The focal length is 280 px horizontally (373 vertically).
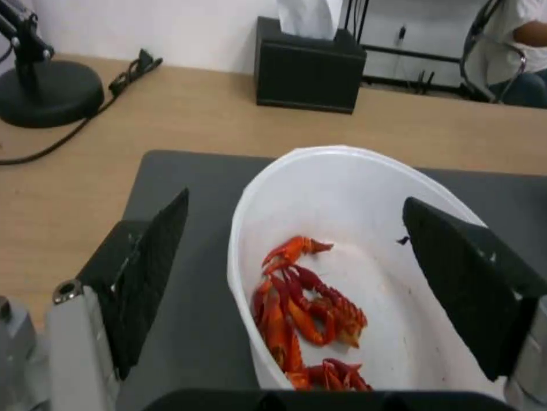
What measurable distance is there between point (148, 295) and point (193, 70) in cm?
59.0

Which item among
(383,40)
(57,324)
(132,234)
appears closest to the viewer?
(57,324)

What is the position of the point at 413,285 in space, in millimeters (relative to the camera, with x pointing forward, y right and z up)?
(288, 144, -62)

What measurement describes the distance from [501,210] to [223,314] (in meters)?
0.45

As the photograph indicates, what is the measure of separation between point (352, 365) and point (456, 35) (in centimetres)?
346.7

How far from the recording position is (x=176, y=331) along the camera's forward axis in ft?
0.85

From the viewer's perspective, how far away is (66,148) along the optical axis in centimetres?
40.0

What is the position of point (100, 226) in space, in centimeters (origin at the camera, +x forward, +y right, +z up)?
(32.3, -20.1, -1.8)

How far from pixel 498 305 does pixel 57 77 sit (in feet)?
1.97

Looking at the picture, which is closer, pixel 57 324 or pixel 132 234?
pixel 57 324

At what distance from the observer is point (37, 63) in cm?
47.7

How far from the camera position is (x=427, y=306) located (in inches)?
10.94

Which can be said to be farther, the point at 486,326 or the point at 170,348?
the point at 170,348

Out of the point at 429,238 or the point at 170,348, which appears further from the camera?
the point at 170,348

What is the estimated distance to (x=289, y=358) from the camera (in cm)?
21.8

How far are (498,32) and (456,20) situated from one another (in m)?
1.19

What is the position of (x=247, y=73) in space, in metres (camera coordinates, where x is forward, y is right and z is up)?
(0.644, -0.059, 0.228)

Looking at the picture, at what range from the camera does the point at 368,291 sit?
30.4 cm

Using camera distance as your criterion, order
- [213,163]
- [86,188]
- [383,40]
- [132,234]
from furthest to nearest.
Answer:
[383,40] → [213,163] → [86,188] → [132,234]

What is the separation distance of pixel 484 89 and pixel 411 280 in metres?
2.22

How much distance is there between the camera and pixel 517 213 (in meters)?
0.44

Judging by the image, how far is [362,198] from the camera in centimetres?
30.7

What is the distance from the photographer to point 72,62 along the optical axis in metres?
0.50
